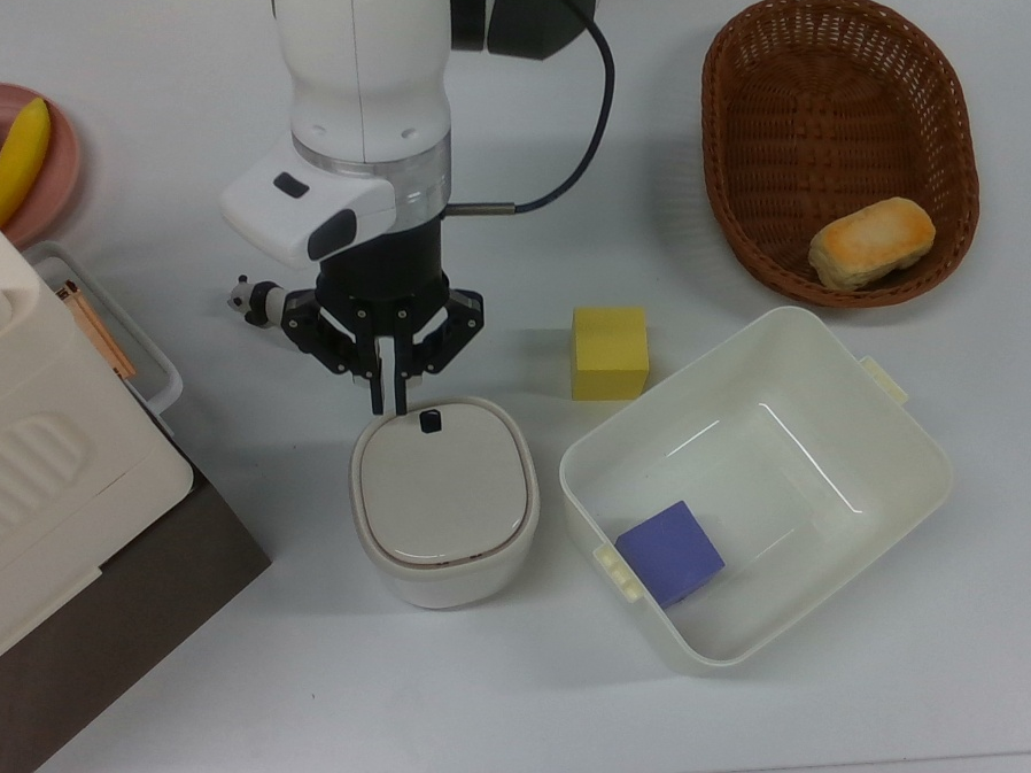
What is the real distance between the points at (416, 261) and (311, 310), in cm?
9.5
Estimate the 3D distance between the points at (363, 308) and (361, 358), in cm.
5.0
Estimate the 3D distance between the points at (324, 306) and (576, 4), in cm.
23.8
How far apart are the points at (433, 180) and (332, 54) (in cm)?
9.5
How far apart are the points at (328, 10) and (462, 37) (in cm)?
12.3
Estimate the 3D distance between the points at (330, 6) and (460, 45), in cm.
13.4
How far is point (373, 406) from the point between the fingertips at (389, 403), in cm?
1.8
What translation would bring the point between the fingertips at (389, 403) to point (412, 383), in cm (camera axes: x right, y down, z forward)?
1.9, -1.5, -2.4
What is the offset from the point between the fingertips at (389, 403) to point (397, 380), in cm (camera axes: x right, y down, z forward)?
1.0, -1.7, -3.1
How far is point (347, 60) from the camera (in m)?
0.49
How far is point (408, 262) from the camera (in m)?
0.59
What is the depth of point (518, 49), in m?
0.60
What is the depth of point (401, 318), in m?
0.64
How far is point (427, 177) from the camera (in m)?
0.56
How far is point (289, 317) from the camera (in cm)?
64.7
